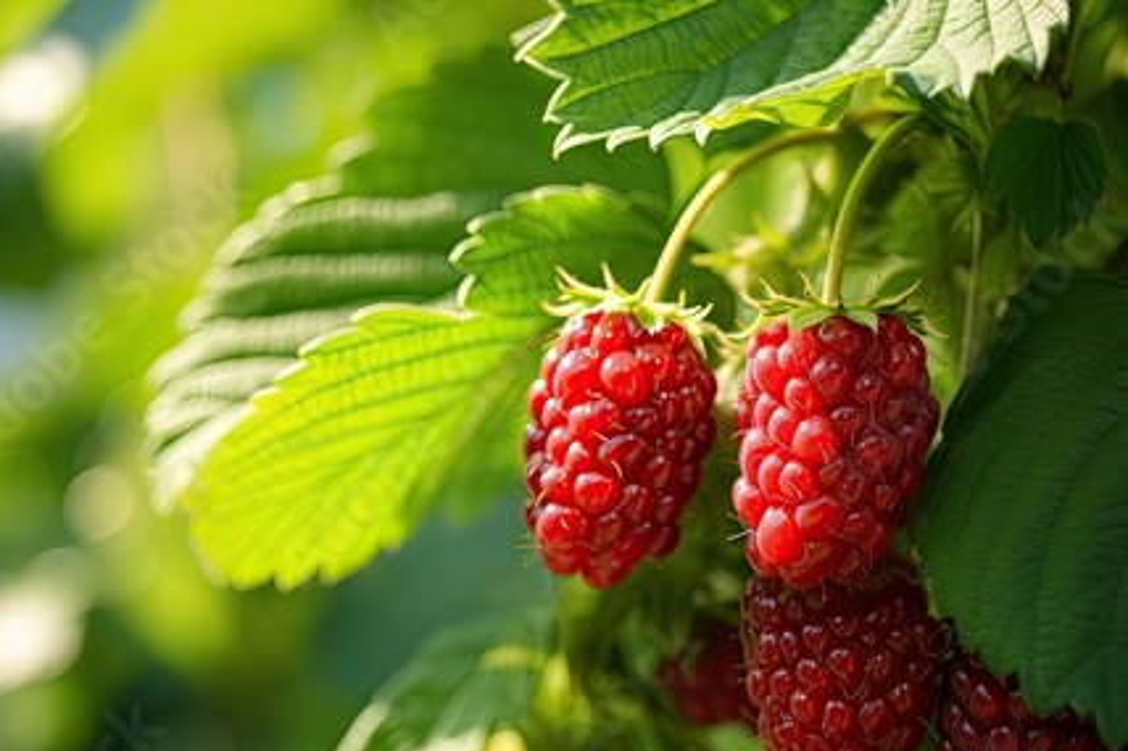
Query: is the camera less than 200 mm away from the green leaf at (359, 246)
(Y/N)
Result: N
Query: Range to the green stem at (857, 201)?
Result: 283 mm
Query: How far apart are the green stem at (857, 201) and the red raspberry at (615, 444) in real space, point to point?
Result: 30 mm
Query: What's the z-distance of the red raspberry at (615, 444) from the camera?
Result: 283 mm
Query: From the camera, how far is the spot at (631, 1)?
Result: 273 mm
